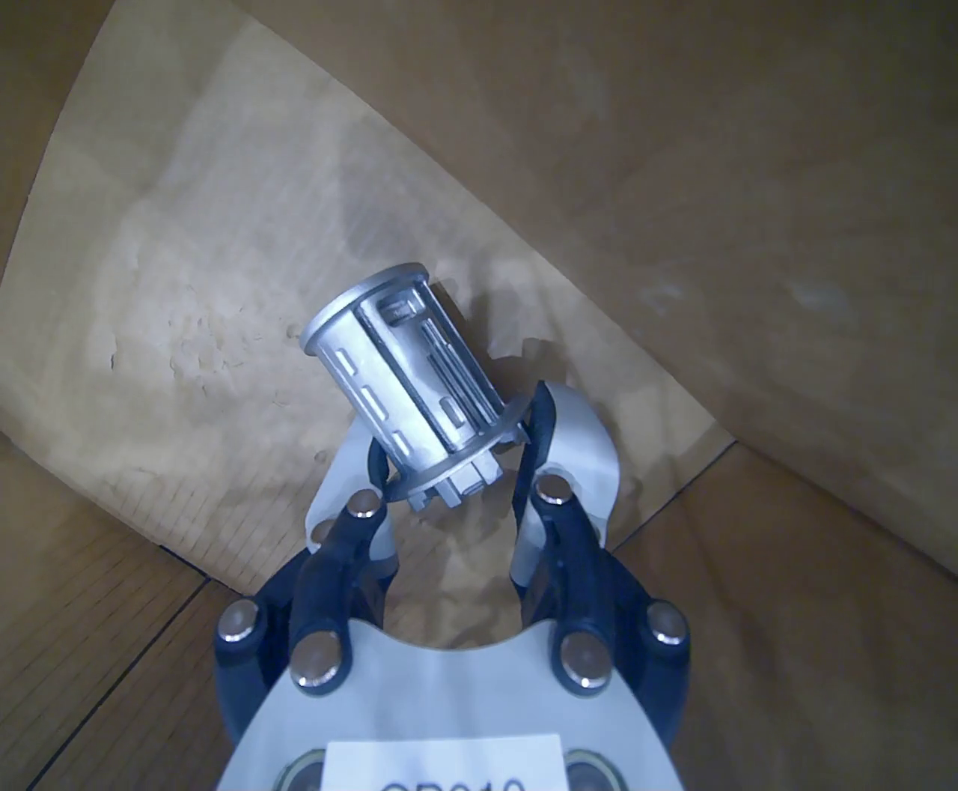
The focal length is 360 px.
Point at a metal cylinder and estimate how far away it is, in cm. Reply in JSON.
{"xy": [391, 347], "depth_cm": 9.1}
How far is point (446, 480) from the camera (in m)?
0.091
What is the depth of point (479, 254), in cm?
13.0
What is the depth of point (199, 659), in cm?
15.3
